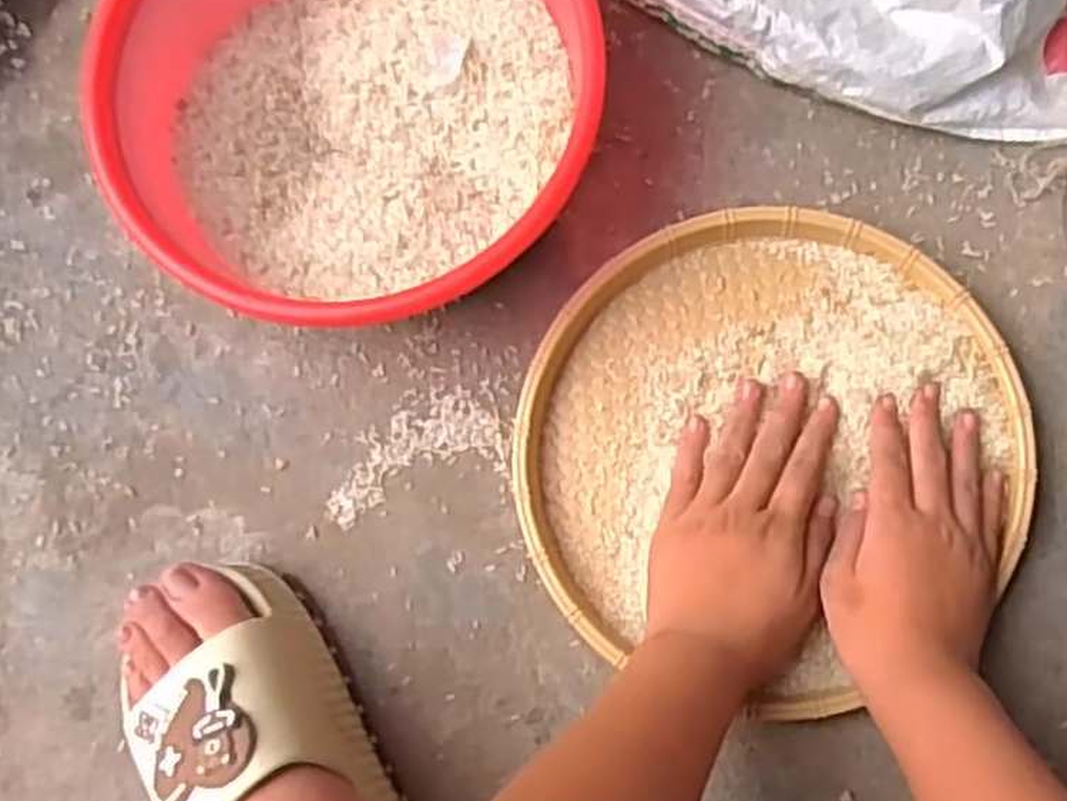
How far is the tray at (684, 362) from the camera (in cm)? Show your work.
Edges: (510, 463), (1038, 463)
Real size ≈ 28.7 cm
Size in the image = 1038 − 510 = 528 px
Focal length ≈ 1020 px
Depth = focal length × real size ÷ size in the image = 1020 × 28.7 ÷ 528 = 55.4 cm
